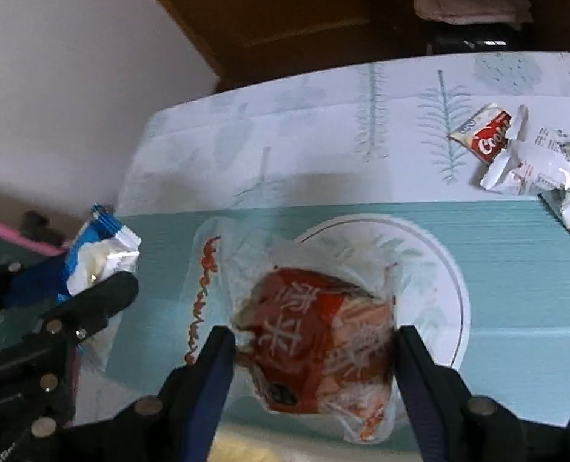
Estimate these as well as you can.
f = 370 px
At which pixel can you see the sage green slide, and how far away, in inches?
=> sage green slide not found
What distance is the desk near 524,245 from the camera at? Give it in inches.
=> about 10.9 inches
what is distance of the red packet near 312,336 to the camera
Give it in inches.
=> about 4.1 inches
